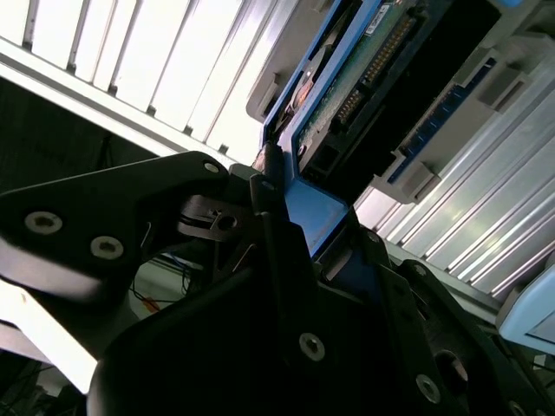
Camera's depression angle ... 59 degrees
